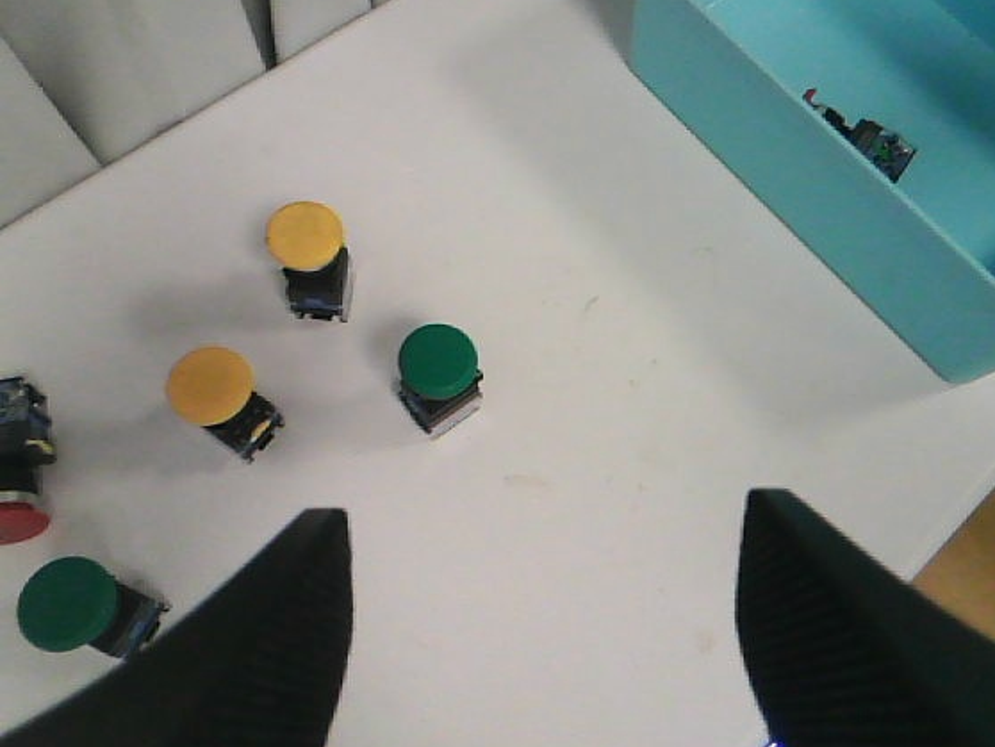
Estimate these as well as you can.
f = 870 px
Tell me how wide the yellow cap at (304, 232) is.
Answer:
0.038 metres
Order the green-capped button at (68, 601) and the yellow cap at (304, 232) by distance to the camera: which is closest?
Answer:
the green-capped button
